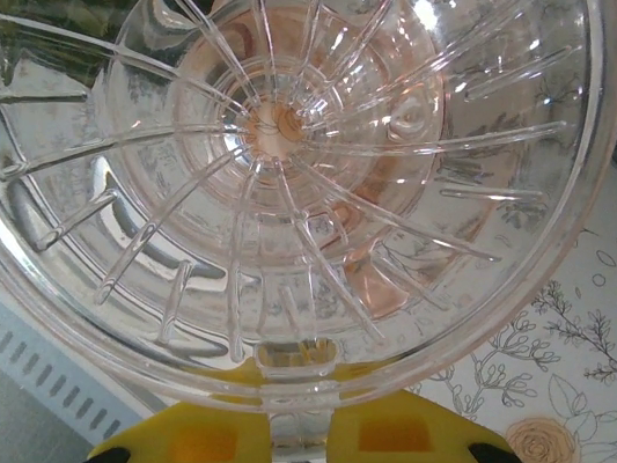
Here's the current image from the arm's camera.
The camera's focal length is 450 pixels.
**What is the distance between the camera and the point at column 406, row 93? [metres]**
0.124 metres

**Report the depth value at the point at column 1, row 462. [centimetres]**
29.6 centimetres

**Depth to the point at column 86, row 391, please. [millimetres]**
279 millimetres

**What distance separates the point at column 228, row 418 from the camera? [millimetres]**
72 millimetres

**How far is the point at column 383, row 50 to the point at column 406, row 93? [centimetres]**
1.3 centimetres

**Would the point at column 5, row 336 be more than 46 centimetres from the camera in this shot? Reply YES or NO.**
NO

